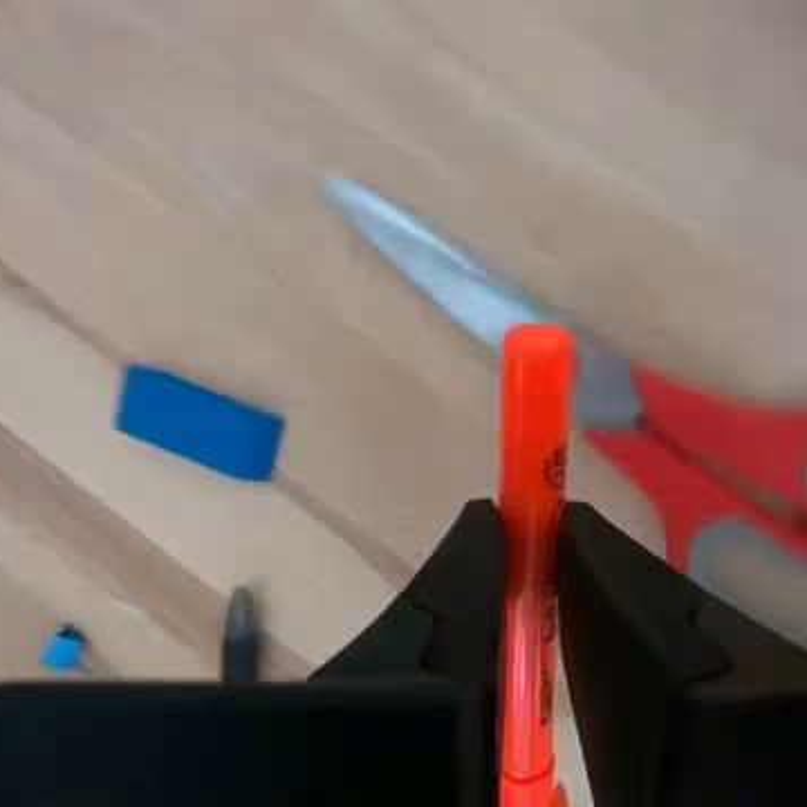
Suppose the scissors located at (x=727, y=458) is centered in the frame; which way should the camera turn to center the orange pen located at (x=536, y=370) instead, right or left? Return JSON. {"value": "left"}
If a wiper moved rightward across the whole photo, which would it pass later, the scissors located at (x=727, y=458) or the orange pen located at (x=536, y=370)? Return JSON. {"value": "the scissors"}
